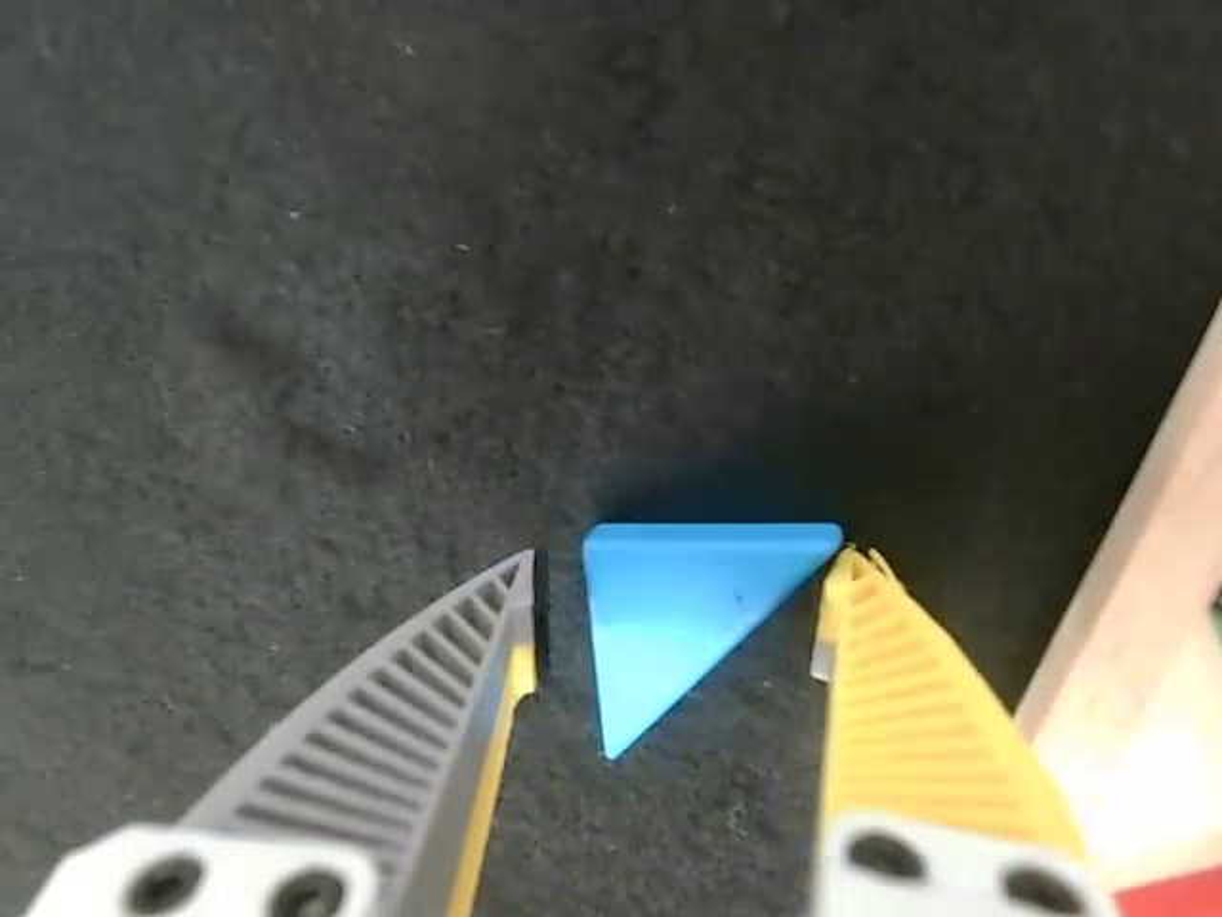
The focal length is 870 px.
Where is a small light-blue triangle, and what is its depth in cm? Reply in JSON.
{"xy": [669, 619], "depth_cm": 12.7}
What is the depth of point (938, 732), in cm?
9.0
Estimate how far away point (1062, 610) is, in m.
0.118
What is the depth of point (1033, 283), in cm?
10.9
